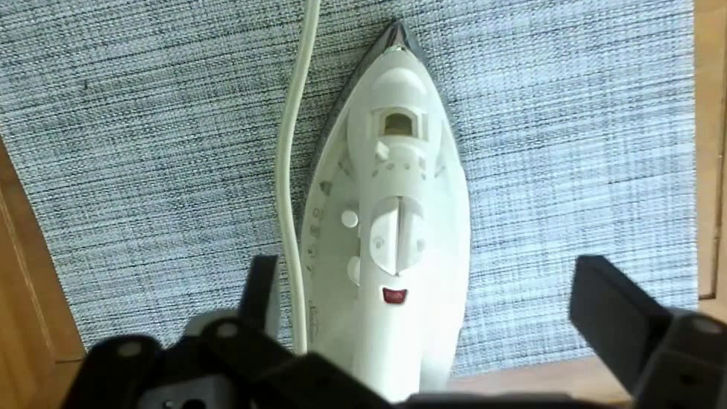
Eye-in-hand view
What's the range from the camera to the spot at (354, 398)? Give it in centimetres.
Approx. 8.8 cm.
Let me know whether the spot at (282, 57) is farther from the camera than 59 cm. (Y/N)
N.
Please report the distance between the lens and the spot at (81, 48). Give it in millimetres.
Approx. 346 mm.
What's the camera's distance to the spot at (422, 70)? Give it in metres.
Approx. 0.314 m.
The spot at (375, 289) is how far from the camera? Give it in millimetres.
Approx. 260 mm.
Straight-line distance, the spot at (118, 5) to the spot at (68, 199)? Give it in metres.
Approx. 0.141 m.
